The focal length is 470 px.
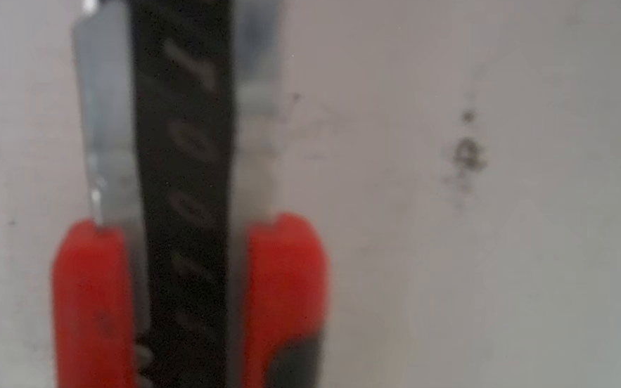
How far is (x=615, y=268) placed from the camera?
96 mm

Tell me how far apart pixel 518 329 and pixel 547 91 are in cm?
3.8

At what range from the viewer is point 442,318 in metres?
0.091

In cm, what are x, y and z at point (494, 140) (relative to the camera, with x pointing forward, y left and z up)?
(8.7, -2.8, 0.7)

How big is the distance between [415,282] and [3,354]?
7.5 cm

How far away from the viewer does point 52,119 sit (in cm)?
7.0

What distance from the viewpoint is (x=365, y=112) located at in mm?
82

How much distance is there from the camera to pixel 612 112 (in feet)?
0.298

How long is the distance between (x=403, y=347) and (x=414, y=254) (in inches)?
0.65

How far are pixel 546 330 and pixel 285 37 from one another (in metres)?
0.068

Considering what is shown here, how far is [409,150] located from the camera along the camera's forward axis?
8.4cm

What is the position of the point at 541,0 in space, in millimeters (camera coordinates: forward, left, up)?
(85, -33, 26)

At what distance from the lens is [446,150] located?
8.6 centimetres

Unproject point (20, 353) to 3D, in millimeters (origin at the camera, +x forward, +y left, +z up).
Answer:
(74, 52, -27)

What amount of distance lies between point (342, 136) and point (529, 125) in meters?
0.030

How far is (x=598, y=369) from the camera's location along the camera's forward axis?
0.325ft

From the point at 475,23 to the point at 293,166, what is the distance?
0.033 m

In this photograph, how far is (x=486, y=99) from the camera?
86mm
